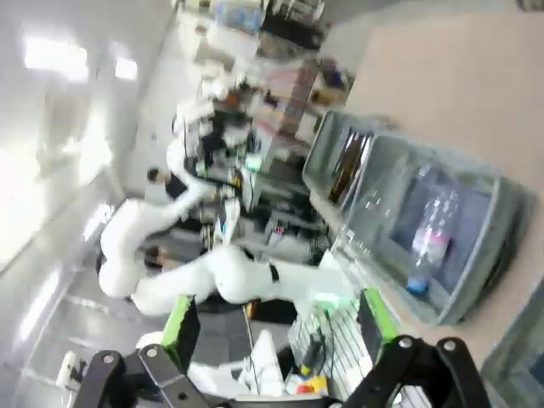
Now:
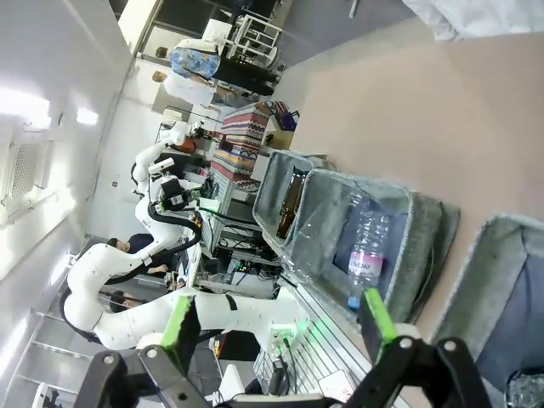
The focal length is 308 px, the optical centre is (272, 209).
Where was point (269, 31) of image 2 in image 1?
out of view
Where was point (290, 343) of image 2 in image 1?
[330, 316]
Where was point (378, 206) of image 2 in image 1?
[449, 181]
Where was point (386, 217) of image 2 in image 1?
[455, 193]
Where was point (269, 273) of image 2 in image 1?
[306, 236]
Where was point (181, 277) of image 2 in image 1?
[218, 235]
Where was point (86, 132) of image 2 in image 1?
[124, 84]
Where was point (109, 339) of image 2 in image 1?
[142, 302]
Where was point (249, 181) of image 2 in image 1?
[293, 139]
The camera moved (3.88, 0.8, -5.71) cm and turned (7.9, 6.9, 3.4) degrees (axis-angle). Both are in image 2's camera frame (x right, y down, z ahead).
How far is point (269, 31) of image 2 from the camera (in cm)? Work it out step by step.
Match in image 1: out of view, so can't triangulate
Estimated depth: about 457.4 cm
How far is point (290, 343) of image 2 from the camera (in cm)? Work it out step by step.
Match in image 1: (330, 316)
Lens distortion: too large to triangulate
Estimated depth: about 92.2 cm
